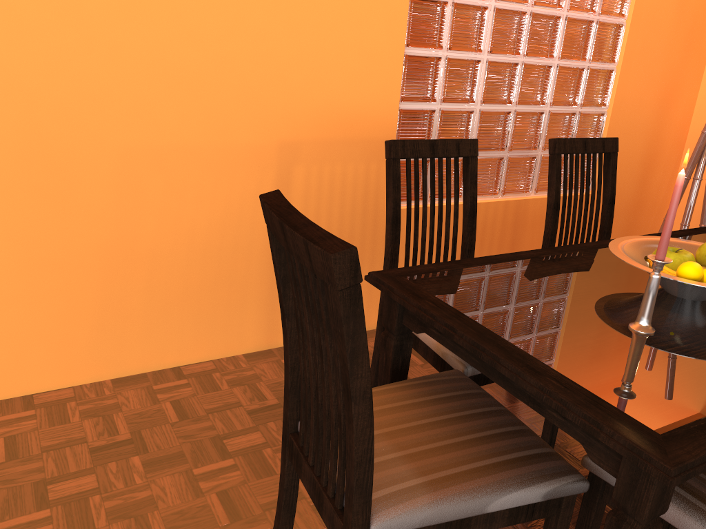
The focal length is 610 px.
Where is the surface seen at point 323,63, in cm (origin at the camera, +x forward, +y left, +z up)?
(187, 9, 62)

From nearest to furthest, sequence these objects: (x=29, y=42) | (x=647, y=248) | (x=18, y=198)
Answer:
(x=647, y=248)
(x=29, y=42)
(x=18, y=198)

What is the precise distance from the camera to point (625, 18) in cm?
246

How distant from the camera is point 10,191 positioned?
61.3 inches

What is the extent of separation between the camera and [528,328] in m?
1.06

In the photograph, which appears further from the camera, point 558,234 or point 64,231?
point 558,234

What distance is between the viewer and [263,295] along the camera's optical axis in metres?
2.03

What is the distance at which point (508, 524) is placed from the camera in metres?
0.95

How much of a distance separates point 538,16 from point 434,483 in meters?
1.91

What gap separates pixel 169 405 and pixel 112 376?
0.79ft

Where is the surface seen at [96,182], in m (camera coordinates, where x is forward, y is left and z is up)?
(1.65, 0.69, 0.22)

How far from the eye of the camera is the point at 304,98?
1872 millimetres

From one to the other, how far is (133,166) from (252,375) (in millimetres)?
734

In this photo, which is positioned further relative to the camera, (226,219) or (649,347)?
(226,219)

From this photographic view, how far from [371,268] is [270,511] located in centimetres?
103

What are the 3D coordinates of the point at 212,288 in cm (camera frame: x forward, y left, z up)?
(193, 45, -8)

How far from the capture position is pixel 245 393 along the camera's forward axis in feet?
6.04

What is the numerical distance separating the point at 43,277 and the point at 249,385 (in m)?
0.66

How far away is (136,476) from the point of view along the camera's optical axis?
1.47 metres

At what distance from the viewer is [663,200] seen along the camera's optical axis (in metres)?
2.99

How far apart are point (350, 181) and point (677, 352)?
4.11 feet

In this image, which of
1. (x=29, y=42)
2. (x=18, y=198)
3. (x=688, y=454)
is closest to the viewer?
(x=688, y=454)

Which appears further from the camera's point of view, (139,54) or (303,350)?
(139,54)
